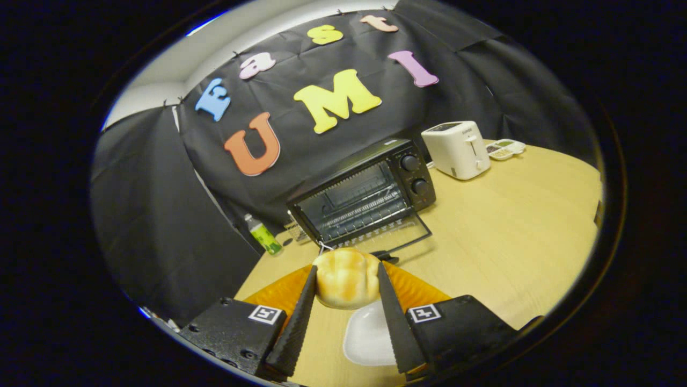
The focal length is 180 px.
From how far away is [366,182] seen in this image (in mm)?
600

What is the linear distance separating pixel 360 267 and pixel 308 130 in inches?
30.63

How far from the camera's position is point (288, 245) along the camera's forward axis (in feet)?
2.028

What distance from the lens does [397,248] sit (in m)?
0.310

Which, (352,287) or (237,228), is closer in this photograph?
(352,287)

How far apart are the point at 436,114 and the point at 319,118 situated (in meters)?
0.560

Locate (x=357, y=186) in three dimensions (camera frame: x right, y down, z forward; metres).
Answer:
(0.034, -0.055, 0.605)

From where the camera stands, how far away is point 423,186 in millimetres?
357

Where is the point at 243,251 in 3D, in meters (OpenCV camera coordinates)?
(-0.603, 0.335, 0.855)

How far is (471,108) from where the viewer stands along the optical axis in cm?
61.9

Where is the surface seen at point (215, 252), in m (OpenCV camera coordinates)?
(-0.701, 0.316, 0.697)

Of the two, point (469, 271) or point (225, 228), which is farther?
point (225, 228)

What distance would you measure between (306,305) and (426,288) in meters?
0.075

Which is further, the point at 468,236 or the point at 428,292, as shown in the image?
the point at 468,236

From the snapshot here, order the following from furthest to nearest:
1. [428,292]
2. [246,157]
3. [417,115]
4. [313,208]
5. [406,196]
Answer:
[246,157], [417,115], [313,208], [406,196], [428,292]

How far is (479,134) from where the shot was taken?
1.098 feet

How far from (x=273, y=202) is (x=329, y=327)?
29.31 inches

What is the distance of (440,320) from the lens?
0.051 m

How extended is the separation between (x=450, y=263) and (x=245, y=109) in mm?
1127

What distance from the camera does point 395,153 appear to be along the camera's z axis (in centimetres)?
34.4

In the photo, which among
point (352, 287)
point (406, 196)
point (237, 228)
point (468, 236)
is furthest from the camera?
point (237, 228)

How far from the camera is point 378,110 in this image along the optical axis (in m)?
0.689

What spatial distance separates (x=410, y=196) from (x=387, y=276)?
302 millimetres
